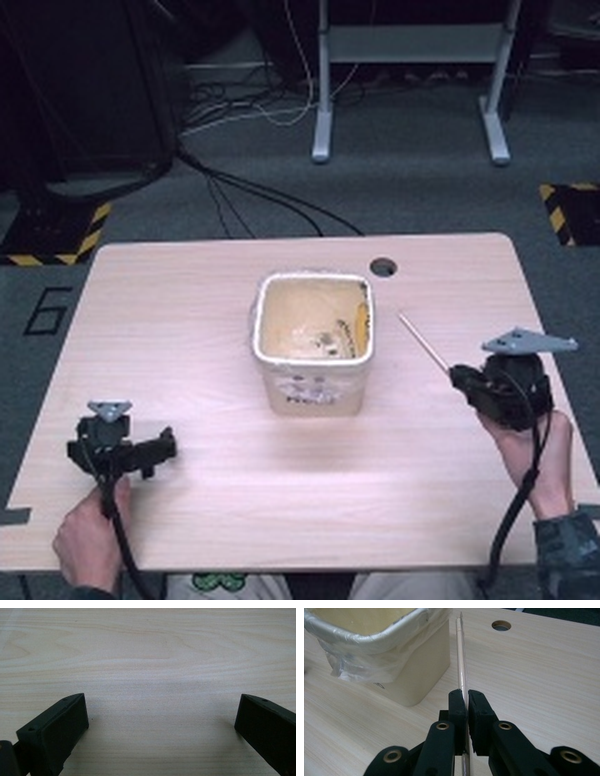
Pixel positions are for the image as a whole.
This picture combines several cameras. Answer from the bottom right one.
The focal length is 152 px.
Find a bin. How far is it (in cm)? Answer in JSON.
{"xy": [409, 657], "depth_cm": 19.6}
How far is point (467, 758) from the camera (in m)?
0.081
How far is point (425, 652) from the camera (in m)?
0.222
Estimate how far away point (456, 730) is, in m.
0.077
